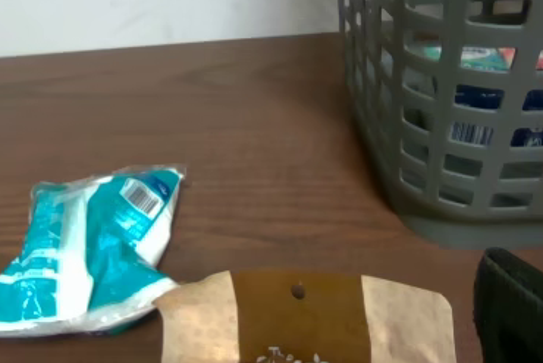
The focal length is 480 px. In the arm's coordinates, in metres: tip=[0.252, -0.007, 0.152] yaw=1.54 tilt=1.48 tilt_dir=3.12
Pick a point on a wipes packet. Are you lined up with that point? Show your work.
Wipes packet: at (81, 282)
Going straight down, the gripper lands: below the image
Gap right in the image ≈ -0.079 m
Gap up in the image ≈ 0.110 m
Image right, in the arm's axes = (cos(yaw), sin(yaw)) = (cos(1.54), sin(1.54)) = (0.031, 1.000)
Image up, in the arm's axes = (-sin(yaw), cos(yaw)) = (-1.000, 0.031)
Move = gap right · image right + gap up · image up = -0.079 · (0.031, 1.000) + 0.110 · (-1.000, 0.031) = (-0.112, -0.076) m
Target = tip + move = (0.252, -0.007) + (-0.112, -0.076) = (0.140, -0.083) m
Distance to move = √((-0.112)² + (-0.076)²) = 0.135 m
Lined up (within 0.02 m)? 0.135 ≥ 0.02, so no
